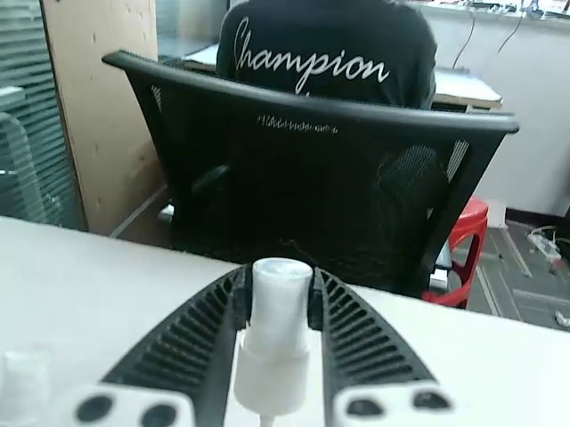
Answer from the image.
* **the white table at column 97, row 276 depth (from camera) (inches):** 16.7
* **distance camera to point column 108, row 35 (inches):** 41.5
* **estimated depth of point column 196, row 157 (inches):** 21.7
